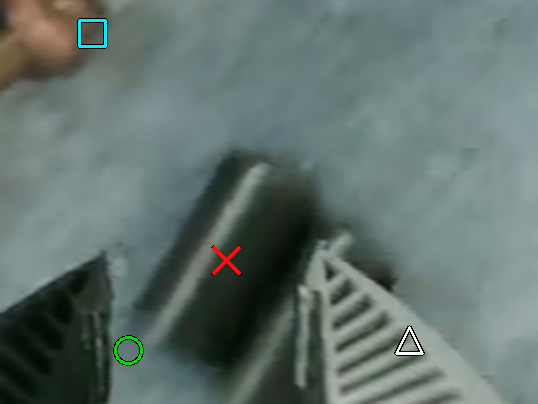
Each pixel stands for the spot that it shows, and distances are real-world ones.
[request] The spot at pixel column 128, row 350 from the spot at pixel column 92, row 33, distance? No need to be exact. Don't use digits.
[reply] Six centimetres.
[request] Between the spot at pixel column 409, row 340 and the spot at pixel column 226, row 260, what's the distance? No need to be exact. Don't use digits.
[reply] Five centimetres.
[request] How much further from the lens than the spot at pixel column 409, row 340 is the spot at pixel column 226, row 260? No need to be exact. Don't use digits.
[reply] Five centimetres.
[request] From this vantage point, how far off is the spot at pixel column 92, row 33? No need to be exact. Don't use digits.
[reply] Sixteen centimetres.
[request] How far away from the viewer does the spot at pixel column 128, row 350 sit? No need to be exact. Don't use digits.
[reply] Seventeen centimetres.
